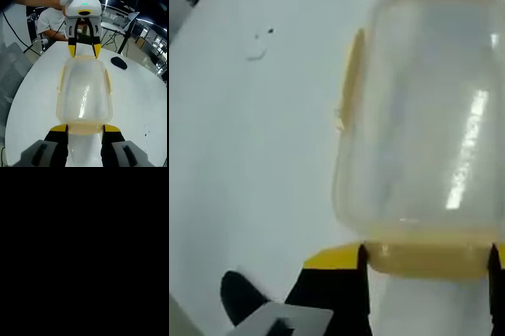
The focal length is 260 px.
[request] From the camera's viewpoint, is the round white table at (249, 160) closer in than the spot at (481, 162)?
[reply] Nope
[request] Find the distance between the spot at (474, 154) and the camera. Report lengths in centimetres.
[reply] 15.9
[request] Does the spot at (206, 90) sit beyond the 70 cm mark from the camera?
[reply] Nope
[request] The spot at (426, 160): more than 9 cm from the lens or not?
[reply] Yep
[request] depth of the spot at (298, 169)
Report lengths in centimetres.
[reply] 28.2
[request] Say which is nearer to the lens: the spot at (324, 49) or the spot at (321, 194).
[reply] spot at (321, 194)
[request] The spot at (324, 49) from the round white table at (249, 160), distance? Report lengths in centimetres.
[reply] 16.9
